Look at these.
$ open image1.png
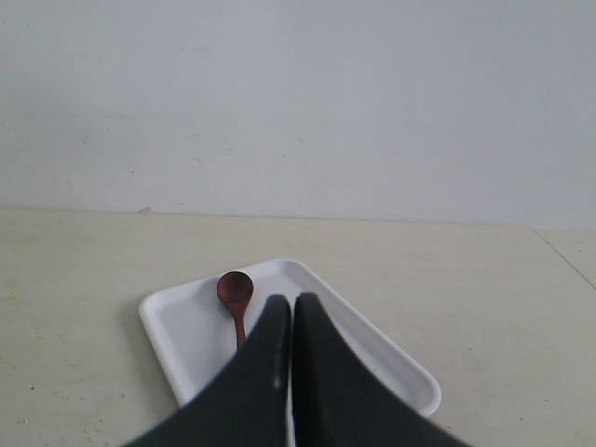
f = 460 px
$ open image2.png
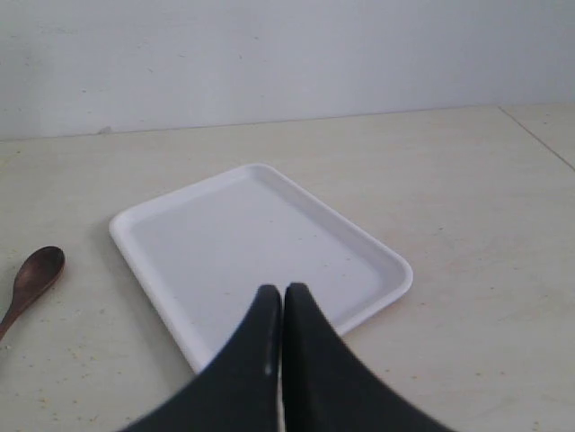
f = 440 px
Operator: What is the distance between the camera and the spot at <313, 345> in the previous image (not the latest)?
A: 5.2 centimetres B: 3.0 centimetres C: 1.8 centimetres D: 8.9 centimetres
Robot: D
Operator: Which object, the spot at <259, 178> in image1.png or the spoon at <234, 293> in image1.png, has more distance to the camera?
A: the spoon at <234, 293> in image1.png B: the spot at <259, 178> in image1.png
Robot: B
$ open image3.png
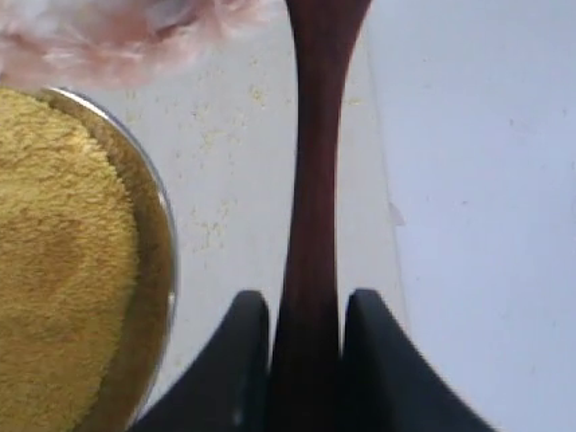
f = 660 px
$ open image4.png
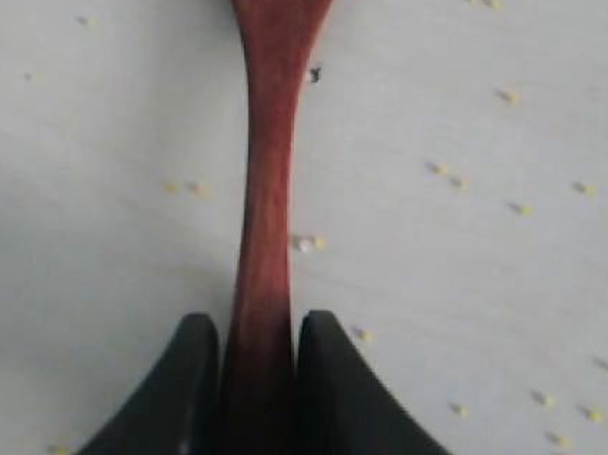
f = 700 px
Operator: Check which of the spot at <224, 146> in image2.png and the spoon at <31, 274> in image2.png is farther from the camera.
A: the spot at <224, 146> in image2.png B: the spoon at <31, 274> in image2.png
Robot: A
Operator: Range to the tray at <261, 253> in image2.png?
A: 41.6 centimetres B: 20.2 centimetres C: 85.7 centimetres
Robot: A
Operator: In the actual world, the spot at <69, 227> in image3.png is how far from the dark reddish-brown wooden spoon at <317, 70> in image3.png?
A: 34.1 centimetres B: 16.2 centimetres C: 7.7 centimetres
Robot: B
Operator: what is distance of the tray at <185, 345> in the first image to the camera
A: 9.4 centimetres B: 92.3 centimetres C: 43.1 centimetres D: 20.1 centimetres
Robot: C
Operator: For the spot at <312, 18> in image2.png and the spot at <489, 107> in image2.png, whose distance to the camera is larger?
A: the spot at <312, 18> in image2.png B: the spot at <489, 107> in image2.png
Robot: B
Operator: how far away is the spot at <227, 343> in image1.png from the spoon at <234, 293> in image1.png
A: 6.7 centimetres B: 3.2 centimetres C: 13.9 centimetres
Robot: A
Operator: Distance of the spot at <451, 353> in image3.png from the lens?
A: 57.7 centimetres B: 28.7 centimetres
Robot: A
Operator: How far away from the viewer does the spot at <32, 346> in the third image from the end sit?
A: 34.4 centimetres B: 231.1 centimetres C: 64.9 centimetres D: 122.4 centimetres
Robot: A
